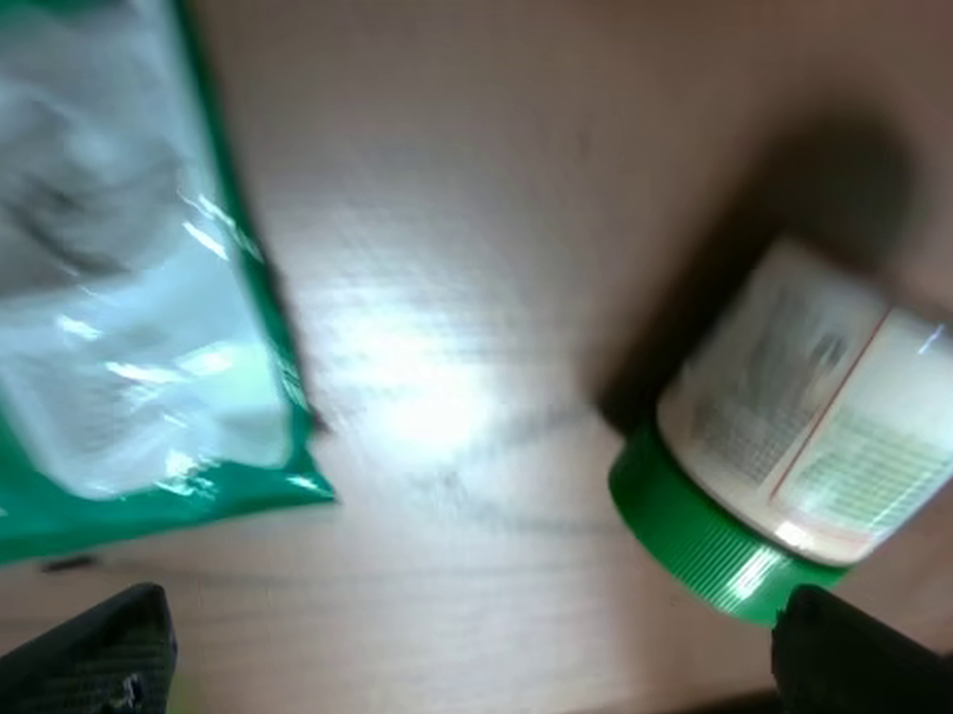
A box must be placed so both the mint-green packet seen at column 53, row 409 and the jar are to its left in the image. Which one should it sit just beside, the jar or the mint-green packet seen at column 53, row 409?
The jar
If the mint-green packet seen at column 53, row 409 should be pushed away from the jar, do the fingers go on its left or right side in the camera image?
Right
